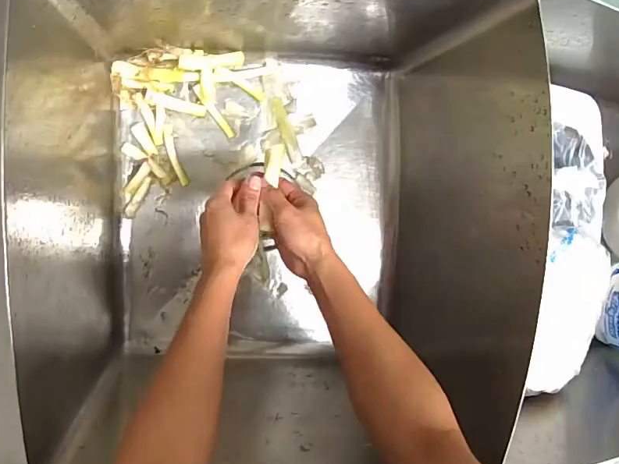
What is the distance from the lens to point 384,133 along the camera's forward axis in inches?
26.89

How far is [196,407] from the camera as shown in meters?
0.336

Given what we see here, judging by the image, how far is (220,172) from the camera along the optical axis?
66.2 cm

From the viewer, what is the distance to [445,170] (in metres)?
0.554

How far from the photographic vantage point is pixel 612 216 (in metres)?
0.736

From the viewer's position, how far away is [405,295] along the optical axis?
2.187ft

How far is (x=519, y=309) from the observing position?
0.395 m

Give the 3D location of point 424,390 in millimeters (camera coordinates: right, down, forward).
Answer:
(98, 123, 366)

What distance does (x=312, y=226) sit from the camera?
1.569ft

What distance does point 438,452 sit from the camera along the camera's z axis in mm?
329

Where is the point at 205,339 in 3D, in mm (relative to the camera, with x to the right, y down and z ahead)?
(-83, 88, 379)
